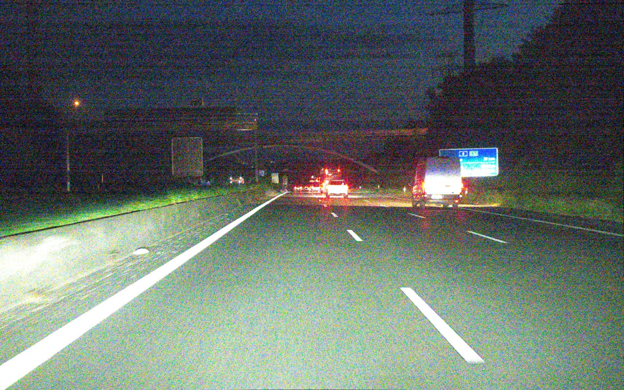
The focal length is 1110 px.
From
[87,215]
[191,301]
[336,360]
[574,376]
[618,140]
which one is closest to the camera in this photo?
[574,376]

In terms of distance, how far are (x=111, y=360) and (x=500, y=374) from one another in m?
3.23

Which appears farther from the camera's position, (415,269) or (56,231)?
(415,269)

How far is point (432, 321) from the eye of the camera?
39.0 ft

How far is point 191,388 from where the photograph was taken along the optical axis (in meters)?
8.11

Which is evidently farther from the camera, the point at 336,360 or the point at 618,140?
the point at 618,140

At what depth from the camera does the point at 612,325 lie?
38.5 feet

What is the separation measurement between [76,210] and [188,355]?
8316mm

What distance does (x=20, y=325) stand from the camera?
447 inches

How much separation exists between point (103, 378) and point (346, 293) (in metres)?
6.69

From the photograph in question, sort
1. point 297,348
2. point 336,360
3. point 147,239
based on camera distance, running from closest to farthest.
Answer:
point 336,360 → point 297,348 → point 147,239

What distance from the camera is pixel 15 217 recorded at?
13704mm

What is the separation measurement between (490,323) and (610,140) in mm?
47516

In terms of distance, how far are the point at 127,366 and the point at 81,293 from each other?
5.69 metres

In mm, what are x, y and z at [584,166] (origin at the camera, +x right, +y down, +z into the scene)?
(16987, -1483, 68813)

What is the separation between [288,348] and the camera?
9947 mm

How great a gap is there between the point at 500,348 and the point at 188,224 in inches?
842

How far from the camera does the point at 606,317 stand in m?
12.4

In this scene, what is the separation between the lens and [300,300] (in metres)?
13.9

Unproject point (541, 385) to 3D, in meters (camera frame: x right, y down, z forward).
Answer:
(1.72, 1.44, 8.26)

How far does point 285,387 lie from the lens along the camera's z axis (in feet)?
26.8

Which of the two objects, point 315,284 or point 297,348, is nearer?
point 297,348

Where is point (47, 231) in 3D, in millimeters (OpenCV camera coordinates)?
(-3523, 539, 14931)
